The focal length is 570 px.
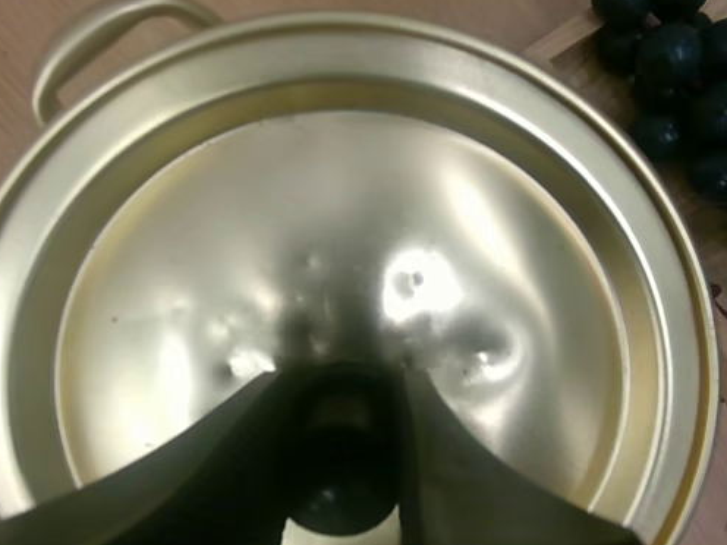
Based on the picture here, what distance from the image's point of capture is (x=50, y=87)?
0.13m

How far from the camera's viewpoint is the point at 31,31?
227mm

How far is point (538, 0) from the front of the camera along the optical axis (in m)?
0.23

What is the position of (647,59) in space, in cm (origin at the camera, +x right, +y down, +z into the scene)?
(9.5, -7.2, 18.2)

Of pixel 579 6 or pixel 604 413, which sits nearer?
pixel 604 413

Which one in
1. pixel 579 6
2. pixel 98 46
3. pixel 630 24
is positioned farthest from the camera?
pixel 579 6

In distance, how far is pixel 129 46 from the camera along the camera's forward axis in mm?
226

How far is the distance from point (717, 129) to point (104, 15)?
0.593 feet

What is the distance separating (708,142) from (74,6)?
24.0 cm

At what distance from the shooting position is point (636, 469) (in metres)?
0.14

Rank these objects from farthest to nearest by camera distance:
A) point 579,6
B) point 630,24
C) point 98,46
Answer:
point 579,6
point 630,24
point 98,46

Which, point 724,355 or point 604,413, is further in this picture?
point 724,355

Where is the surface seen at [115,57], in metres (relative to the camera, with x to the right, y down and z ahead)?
(-0.095, -0.083, 0.225)

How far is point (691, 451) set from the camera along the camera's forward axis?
142 mm

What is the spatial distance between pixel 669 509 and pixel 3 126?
26.0 cm

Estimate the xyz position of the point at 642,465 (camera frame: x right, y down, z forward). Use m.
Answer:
(0.073, 0.050, 0.143)

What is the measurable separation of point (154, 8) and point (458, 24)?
132 mm

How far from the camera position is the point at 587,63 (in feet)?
0.70

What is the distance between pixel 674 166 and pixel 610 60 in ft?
0.16

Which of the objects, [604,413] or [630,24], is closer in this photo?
[604,413]

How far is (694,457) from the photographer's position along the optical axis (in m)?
0.14

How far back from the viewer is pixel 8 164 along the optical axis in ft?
0.74

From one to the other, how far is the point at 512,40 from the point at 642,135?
2.68 inches
